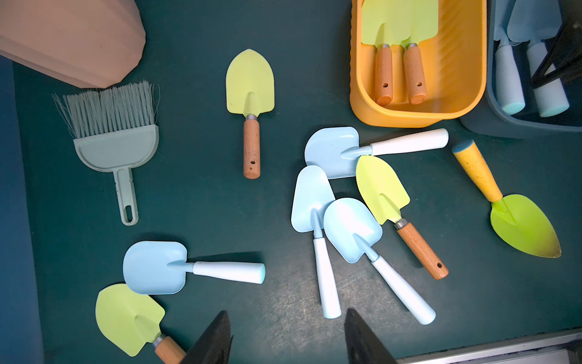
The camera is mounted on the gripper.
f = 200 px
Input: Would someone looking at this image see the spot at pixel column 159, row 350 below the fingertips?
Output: yes
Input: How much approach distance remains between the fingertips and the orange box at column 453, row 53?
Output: 28.2 cm
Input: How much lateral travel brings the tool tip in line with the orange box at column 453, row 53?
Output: right 23.8 cm
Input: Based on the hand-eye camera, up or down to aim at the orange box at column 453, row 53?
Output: up
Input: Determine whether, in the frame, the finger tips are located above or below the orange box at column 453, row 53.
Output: below
